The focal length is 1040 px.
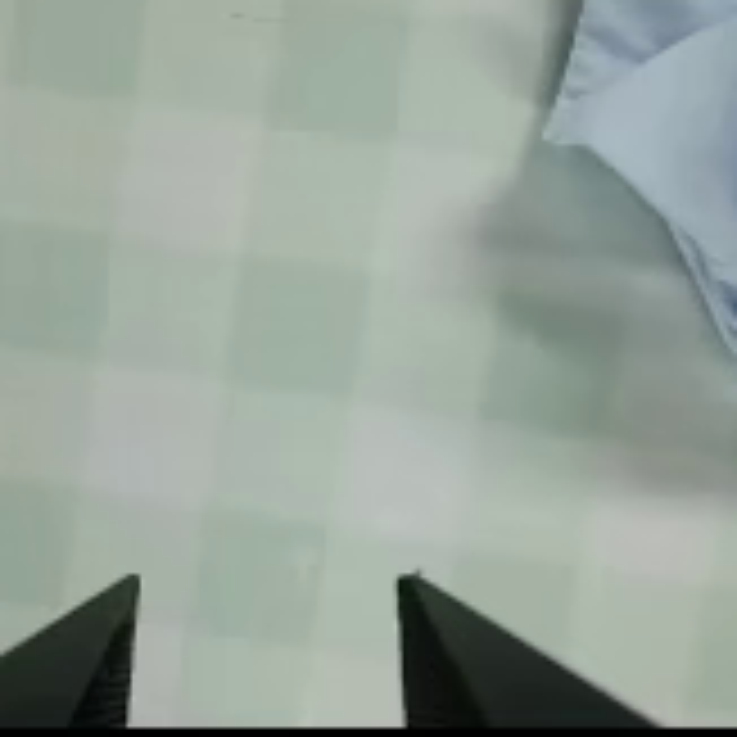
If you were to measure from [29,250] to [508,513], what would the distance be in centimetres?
16.6

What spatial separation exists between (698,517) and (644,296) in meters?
0.070

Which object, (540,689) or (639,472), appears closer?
(540,689)

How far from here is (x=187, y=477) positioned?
0.311 metres

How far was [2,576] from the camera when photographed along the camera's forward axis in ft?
1.006

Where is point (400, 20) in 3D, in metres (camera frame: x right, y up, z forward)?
(0.009, 0.103, 0.314)

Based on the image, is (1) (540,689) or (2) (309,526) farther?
(2) (309,526)

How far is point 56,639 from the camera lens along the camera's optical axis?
15.5 cm

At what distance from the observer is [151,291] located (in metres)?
0.308

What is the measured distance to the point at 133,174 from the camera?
307 millimetres

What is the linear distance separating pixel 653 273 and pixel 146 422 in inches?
6.26

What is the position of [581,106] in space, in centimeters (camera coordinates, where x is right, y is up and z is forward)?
(6.2, 7.8, 32.0)

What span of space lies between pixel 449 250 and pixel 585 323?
0.152 feet

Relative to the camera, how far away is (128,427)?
309mm

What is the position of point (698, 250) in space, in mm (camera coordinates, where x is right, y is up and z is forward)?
(98, 35, 325)

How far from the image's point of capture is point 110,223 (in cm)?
30.7

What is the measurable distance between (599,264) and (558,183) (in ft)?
0.090

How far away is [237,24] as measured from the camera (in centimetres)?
30.9

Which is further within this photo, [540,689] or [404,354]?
[404,354]

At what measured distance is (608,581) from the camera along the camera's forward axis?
325mm

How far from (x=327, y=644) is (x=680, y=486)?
11.8cm
